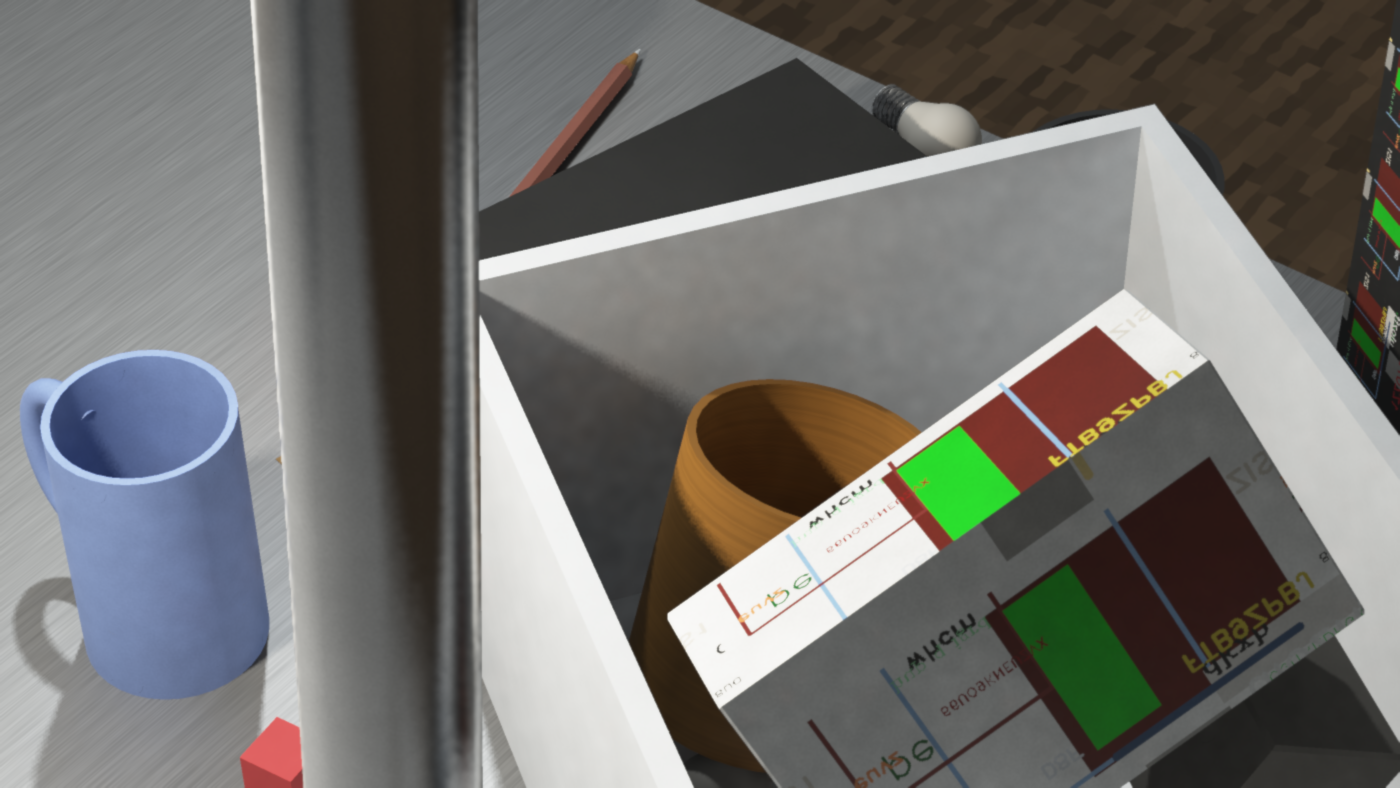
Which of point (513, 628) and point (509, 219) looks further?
point (509, 219)

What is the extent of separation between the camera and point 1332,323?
1.274m

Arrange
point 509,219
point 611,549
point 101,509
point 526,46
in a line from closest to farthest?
point 101,509
point 611,549
point 509,219
point 526,46

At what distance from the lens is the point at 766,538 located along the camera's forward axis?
101.5 cm

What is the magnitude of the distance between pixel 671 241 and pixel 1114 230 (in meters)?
0.170

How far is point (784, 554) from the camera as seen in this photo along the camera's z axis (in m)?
0.890

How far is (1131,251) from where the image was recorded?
3.707 ft

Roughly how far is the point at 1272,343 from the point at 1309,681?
0.471 feet

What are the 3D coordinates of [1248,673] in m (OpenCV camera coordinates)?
(0.152, 0.077, 0.881)

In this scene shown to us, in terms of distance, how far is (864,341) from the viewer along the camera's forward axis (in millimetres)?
1118

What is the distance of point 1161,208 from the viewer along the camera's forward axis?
43.10 inches

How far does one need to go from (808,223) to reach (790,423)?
7.0 centimetres

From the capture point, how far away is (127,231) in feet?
4.338

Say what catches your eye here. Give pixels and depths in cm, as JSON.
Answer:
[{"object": "mug", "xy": [157, 533], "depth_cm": 107.7}, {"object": "pencil", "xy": [580, 123], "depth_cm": 135.8}]

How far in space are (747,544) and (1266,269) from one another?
19.2cm

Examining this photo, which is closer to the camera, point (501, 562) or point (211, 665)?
point (501, 562)

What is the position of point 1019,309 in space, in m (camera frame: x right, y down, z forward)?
(0.114, -0.030, 1.134)

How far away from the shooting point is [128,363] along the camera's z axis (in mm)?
1108
